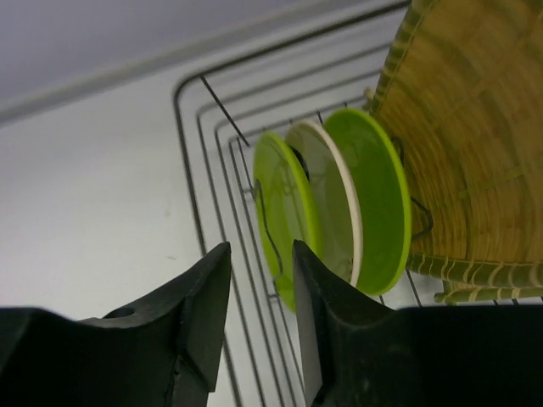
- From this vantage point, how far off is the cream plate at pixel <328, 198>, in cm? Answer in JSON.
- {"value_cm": 23.2}
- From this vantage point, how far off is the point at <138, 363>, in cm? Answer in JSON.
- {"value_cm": 5.4}
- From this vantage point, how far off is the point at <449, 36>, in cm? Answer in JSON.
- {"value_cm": 18.8}
